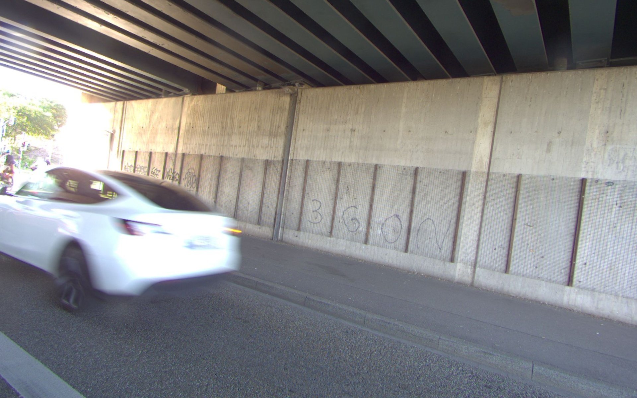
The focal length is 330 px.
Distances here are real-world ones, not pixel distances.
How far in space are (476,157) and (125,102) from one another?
49.1ft

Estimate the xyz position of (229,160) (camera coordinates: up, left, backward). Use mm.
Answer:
(1550, 3099, -11183)

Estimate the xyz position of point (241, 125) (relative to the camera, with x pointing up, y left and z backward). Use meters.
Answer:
(2.65, 2.63, -10.99)

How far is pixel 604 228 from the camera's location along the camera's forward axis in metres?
6.07

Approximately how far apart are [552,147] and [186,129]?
1152 centimetres

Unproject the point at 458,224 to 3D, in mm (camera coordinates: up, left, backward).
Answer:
(-342, -3082, -7277)

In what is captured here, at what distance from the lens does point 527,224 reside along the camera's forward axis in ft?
21.9

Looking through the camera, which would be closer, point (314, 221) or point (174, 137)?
point (314, 221)

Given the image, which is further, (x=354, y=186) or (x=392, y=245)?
(x=354, y=186)

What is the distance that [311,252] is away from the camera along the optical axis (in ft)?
28.4

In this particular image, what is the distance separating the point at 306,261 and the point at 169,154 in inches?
332

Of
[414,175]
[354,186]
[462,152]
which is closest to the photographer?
[462,152]

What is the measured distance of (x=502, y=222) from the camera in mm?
6888

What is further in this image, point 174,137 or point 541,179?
point 174,137

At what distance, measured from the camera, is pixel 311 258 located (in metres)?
7.89

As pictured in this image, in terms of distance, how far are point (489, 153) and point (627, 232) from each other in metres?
2.71

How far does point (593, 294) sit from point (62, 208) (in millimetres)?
8628

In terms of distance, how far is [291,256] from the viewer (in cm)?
796

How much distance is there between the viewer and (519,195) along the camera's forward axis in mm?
6721

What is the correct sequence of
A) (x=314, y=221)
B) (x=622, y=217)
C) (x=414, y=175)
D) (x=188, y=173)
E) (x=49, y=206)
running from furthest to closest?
(x=188, y=173) > (x=314, y=221) > (x=414, y=175) > (x=622, y=217) > (x=49, y=206)

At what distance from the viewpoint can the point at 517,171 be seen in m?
6.80

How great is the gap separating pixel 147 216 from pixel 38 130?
2858 inches

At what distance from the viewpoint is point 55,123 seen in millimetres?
70098
